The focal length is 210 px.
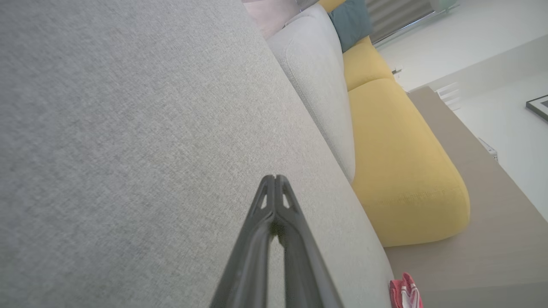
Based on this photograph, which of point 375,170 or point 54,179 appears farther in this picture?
point 375,170

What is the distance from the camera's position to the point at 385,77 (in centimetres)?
150.2

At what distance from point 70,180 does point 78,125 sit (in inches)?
1.17

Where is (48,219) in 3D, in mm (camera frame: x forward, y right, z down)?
(91, -104, 26)

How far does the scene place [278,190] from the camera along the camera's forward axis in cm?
9.1

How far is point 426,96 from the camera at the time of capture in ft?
5.04

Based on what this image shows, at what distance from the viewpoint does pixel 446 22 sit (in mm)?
2305

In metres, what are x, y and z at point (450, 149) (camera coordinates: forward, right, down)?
(1.091, 0.942, -0.073)

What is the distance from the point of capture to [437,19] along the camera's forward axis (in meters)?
2.50

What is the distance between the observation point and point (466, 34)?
1.87 metres

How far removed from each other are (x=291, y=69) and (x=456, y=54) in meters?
2.00

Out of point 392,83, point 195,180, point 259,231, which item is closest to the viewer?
point 259,231

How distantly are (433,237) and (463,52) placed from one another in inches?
71.30

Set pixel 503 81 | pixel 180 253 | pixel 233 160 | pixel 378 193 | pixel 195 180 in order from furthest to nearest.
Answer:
pixel 503 81
pixel 378 193
pixel 233 160
pixel 195 180
pixel 180 253

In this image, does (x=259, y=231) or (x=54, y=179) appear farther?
(x=54, y=179)

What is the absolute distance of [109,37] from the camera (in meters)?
0.13

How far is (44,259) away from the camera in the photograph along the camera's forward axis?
8.7 cm

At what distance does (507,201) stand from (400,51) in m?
2.27

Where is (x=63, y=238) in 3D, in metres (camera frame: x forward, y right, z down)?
(0.094, -0.100, 0.036)

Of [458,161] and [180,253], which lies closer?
[180,253]

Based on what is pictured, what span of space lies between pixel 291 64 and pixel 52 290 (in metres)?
0.62

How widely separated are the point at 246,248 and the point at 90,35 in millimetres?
161

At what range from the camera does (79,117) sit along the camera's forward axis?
0.11 meters
